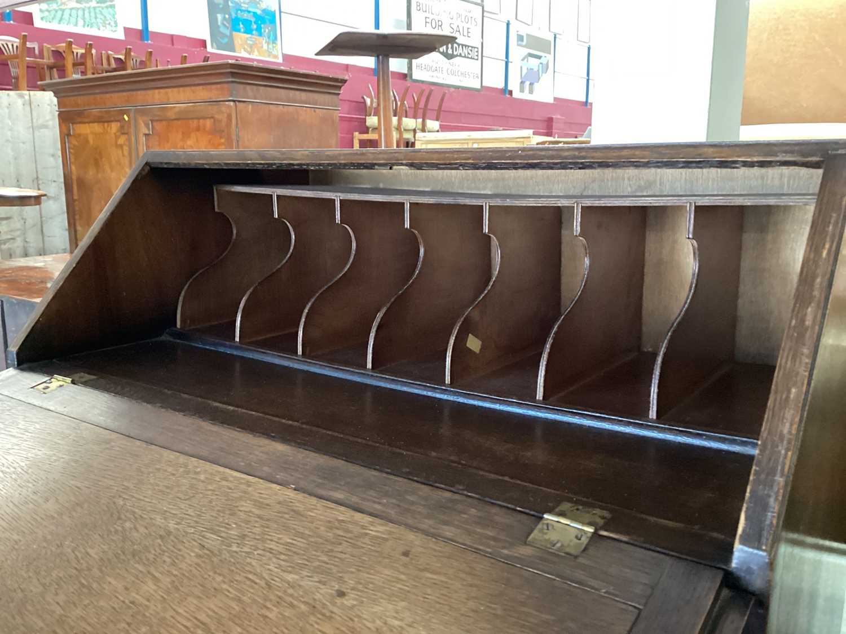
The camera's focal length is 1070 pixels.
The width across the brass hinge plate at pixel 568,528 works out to four centimetres.
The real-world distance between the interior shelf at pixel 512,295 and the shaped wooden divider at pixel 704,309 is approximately twenty centimetres.
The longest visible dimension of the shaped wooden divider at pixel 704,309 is twenty-one centimetres.
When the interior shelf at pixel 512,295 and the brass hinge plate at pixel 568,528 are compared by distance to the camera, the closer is the brass hinge plate.
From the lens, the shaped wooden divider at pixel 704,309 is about one hundred five centimetres away.
